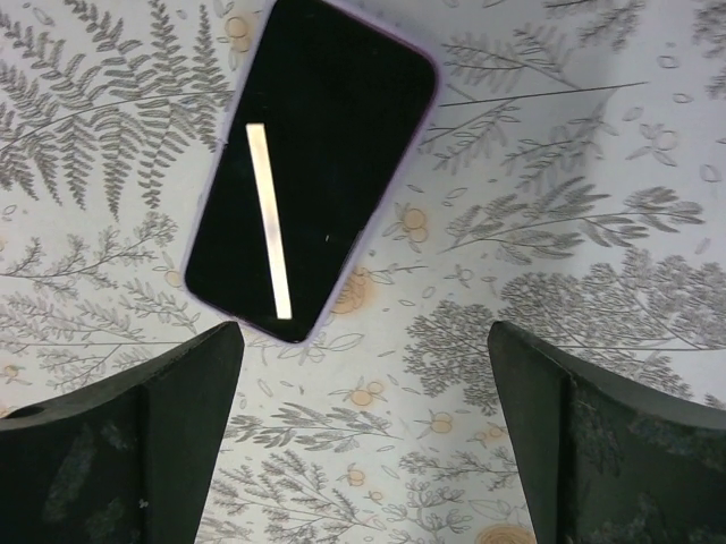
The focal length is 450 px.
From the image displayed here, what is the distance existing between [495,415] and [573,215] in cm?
11.5

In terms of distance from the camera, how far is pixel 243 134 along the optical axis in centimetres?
18.7

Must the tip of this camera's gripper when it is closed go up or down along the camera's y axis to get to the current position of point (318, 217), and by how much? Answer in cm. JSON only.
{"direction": "up", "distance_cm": 4.6}

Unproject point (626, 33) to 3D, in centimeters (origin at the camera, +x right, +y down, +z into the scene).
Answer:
(9.8, -9.2, 16.5)

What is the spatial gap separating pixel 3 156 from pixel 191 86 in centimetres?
10.8

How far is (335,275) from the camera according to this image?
20.8 centimetres

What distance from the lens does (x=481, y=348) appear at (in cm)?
22.7

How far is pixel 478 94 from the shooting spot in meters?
0.180

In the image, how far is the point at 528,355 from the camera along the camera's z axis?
0.114 metres

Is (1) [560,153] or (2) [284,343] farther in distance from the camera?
(2) [284,343]

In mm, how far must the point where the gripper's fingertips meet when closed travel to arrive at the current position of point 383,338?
84

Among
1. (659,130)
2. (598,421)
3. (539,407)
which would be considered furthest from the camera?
(659,130)

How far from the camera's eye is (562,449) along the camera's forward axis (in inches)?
3.72

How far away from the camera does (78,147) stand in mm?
210

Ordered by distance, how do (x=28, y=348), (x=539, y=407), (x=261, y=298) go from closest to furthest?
1. (x=539, y=407)
2. (x=261, y=298)
3. (x=28, y=348)

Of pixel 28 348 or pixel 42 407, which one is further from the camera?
pixel 28 348

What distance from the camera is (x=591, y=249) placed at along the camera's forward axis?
0.653ft

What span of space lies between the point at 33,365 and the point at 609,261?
329mm

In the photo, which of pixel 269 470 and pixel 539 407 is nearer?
pixel 539 407

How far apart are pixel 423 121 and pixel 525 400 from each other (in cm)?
11.2

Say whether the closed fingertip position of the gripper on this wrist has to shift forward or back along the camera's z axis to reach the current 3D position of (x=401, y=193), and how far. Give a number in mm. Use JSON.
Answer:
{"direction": "forward", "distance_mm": 51}

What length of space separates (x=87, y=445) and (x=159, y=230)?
172 millimetres

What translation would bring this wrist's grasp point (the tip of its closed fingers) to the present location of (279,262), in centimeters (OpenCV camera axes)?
(-3.9, -2.6, 5.9)

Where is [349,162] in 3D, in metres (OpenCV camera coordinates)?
(-0.007, -0.048, 0.185)

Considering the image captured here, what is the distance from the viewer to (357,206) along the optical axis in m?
0.192

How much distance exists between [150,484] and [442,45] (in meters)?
0.175

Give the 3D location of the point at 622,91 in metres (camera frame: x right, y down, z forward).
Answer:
(0.100, -0.073, 0.173)
